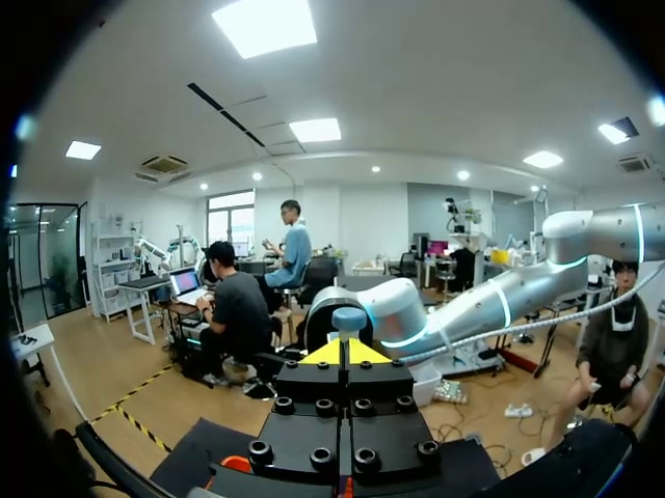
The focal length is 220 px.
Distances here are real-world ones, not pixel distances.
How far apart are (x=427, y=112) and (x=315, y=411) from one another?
276.7cm

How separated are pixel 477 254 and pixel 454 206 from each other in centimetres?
52.8

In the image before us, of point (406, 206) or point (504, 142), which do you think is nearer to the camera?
point (504, 142)

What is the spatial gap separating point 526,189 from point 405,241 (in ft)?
12.338

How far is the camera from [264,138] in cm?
260.3

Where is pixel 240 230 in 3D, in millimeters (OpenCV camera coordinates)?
(-2645, -744, 5211)

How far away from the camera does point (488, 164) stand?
3.125 metres

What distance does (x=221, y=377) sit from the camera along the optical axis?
1.529 m

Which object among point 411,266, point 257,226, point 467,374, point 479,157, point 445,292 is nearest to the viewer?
point 467,374

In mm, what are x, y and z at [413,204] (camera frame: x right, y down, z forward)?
(1646, -1300, 4938)

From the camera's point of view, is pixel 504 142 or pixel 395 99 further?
pixel 504 142

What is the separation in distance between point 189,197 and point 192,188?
1054 millimetres

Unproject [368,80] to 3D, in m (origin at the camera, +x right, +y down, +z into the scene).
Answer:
(0.226, -1.633, 1.504)

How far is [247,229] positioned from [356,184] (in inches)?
115.03

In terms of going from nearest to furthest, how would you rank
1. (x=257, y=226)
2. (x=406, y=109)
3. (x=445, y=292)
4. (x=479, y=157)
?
(x=406, y=109) < (x=479, y=157) < (x=445, y=292) < (x=257, y=226)

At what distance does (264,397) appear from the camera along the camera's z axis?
141.6 cm

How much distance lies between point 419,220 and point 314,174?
2618 mm

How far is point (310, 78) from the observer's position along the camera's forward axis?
145.2 cm

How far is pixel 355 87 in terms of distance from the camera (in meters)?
1.626

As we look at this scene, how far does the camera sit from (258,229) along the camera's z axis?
5033 mm

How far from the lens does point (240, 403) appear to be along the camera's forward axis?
1.292 metres

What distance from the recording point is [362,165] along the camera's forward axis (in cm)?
375.5
